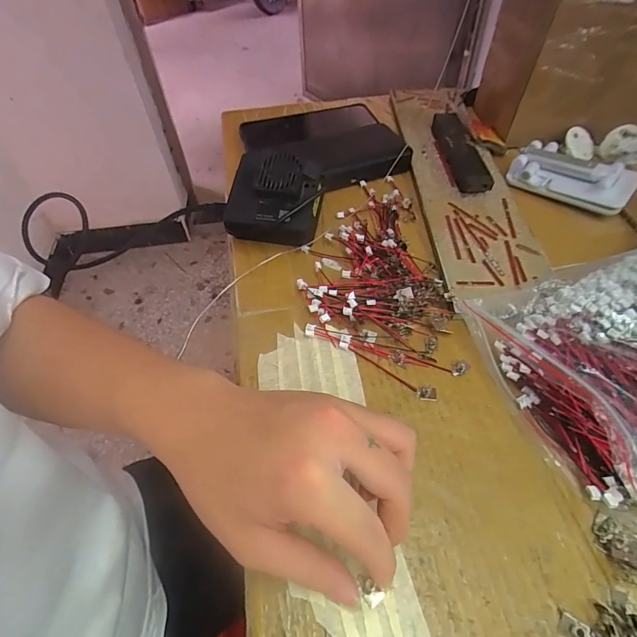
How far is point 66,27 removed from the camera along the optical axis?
42.30 inches

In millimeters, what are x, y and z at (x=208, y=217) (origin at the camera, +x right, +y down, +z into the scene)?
(-425, -392, 1553)

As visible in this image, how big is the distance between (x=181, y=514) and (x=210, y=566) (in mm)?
94

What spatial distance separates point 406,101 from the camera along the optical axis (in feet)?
1.781

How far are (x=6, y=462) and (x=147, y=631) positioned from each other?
0.179 m

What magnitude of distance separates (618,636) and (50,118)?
1.679 metres

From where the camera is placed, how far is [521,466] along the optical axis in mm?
242

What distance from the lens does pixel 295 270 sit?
35.4 cm

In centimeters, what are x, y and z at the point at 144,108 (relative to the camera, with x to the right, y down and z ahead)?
(-55.3, -66.8, 127.2)

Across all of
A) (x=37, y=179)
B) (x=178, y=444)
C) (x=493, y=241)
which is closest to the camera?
(x=178, y=444)

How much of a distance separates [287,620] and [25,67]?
1517 millimetres

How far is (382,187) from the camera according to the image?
1.401ft

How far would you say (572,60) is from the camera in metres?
0.401

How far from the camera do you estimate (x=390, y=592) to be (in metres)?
0.204

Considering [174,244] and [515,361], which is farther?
[174,244]

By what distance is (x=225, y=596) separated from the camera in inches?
24.13

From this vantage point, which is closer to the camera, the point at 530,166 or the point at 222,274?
the point at 530,166

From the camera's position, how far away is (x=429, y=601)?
201mm

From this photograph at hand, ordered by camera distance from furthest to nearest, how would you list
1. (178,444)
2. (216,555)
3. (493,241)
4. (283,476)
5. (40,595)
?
(216,555) → (493,241) → (40,595) → (178,444) → (283,476)

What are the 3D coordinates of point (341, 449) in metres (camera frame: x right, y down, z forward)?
(0.011, 0.060, 0.185)

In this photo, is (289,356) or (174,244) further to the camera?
(174,244)

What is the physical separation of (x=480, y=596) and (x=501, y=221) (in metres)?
0.299

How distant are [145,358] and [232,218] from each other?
152mm
